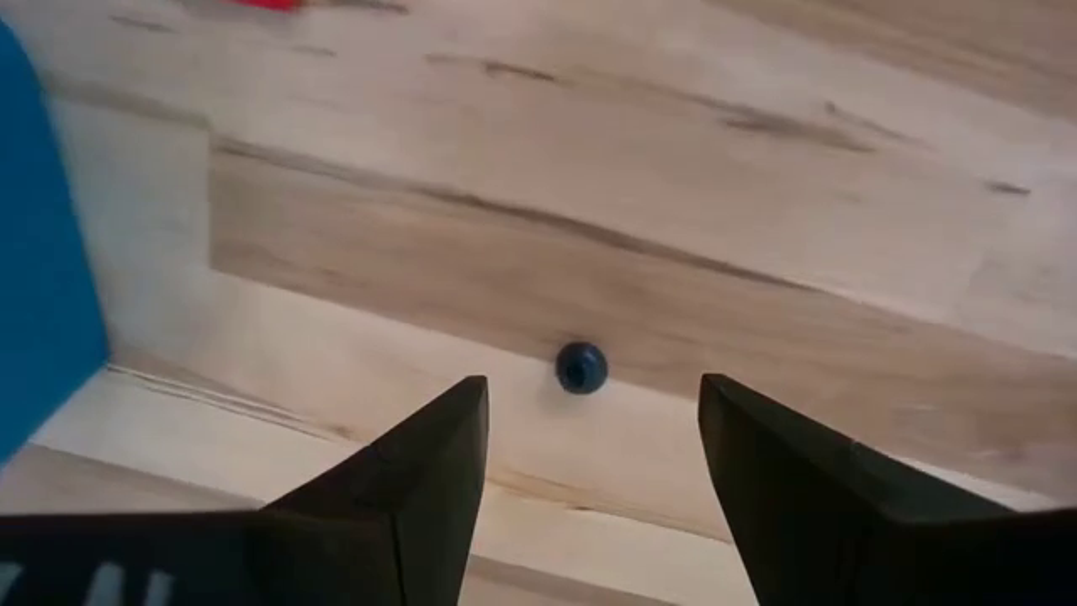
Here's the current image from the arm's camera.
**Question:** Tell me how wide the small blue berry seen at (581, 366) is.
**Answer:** 1.6 centimeters.

